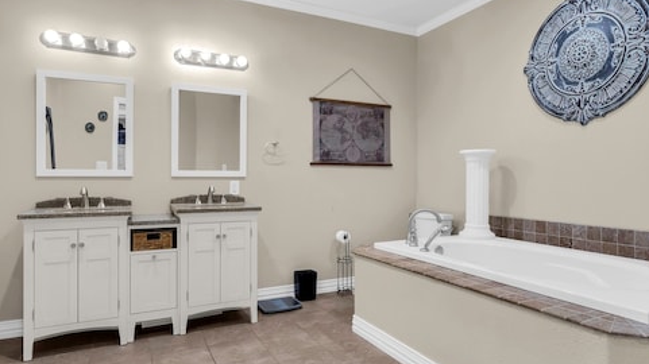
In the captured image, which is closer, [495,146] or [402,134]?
[495,146]

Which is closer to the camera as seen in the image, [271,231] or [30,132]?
[30,132]

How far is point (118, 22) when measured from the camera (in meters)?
3.27

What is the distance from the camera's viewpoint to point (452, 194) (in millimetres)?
4039

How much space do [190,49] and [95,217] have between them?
153 cm

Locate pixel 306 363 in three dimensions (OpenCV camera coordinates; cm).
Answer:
(-10, 108, 256)

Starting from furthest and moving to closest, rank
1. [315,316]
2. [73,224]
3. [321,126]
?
[321,126], [315,316], [73,224]

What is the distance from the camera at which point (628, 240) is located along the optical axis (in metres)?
2.59

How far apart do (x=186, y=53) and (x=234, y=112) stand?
0.60m

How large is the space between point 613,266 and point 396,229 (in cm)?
223

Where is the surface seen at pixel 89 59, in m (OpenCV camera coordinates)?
(-1.74, -0.91, 3.18)

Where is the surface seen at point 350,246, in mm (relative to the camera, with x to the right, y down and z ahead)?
(260, 630, 4184)

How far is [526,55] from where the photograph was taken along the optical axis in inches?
127

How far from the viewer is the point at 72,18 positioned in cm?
313

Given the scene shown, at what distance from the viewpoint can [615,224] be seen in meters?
2.66

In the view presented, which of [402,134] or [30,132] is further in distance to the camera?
[402,134]

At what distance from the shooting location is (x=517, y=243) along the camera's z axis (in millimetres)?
3138

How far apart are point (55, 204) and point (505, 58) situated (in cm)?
364

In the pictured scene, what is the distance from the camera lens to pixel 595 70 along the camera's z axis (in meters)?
2.73

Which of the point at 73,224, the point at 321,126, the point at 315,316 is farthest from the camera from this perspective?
the point at 321,126

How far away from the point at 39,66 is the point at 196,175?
1.31 meters

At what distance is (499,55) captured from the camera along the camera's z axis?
11.4ft

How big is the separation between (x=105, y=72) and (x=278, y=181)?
1.60 meters
